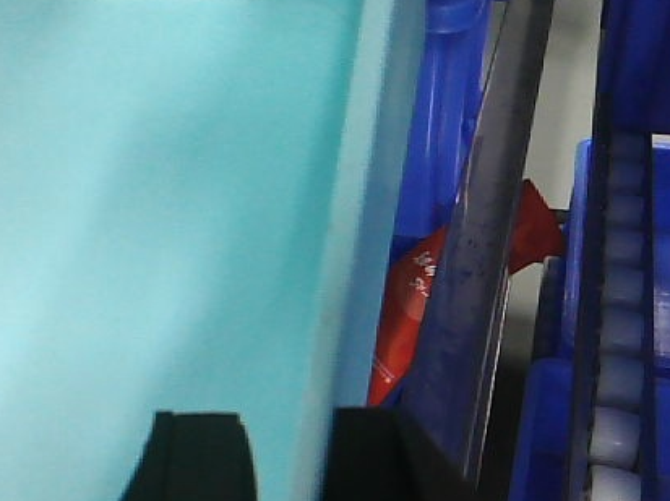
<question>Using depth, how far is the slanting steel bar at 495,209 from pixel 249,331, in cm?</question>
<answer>~33.4 centimeters</answer>
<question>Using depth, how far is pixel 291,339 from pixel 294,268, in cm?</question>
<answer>~1.9 centimeters</answer>
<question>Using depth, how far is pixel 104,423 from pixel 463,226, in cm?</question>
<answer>~33.0 centimeters</answer>
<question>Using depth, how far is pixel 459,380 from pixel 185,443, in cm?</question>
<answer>~33.2 centimeters</answer>
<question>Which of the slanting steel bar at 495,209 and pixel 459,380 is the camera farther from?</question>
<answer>the slanting steel bar at 495,209</answer>
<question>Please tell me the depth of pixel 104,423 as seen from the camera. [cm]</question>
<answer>~21.0 centimeters</answer>
